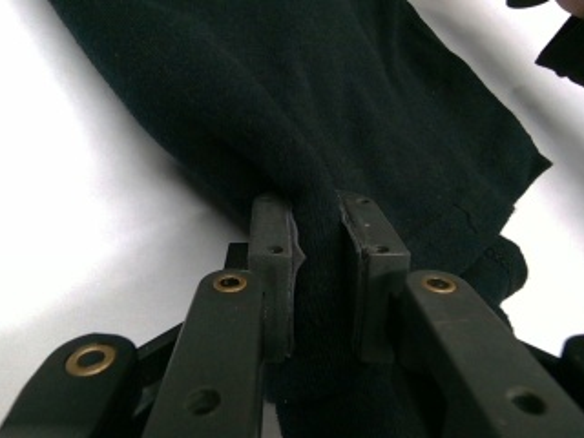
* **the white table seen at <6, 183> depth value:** 12 centimetres
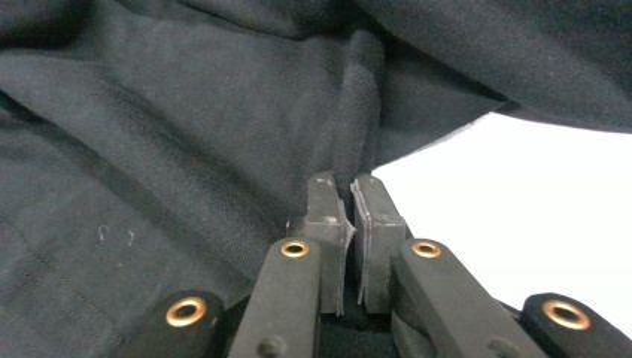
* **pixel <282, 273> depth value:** 6 centimetres
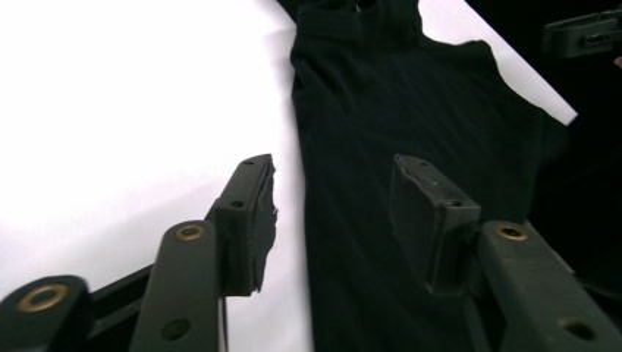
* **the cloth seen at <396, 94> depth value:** 27 centimetres
